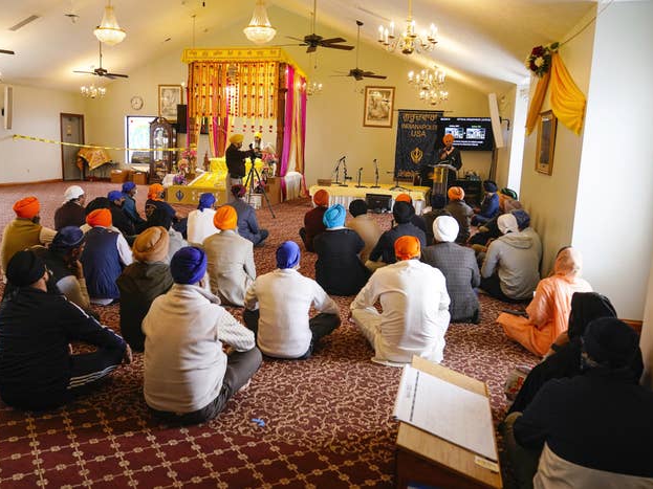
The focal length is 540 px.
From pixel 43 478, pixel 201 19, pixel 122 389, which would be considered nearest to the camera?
pixel 43 478

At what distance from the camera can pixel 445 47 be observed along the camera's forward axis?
9.60 metres

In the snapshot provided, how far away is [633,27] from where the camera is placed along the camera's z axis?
4.46m

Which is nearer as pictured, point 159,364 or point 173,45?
point 159,364

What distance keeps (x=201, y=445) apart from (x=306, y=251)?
4560mm

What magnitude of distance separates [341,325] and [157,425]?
1.95 metres

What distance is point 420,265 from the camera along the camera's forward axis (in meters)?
3.51

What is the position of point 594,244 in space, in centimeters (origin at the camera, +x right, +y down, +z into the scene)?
(233, 0, 479)

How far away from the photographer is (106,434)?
266 cm

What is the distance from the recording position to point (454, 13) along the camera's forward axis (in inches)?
268

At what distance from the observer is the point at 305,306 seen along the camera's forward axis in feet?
11.4

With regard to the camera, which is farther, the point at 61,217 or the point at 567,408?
the point at 61,217

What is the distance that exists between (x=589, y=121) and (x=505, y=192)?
3546 mm

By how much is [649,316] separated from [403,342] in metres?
1.38

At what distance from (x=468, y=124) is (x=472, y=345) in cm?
1018

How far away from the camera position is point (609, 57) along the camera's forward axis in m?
4.56

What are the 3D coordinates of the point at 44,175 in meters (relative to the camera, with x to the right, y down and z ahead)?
(-8.30, -2.03, 15.78)

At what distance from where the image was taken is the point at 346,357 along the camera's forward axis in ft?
12.3

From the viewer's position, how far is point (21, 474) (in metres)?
2.30

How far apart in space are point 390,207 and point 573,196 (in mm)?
5932

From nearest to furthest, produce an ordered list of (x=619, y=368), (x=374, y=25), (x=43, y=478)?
(x=619, y=368)
(x=43, y=478)
(x=374, y=25)

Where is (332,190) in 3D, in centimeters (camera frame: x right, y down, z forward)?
(12, -110, 1094)
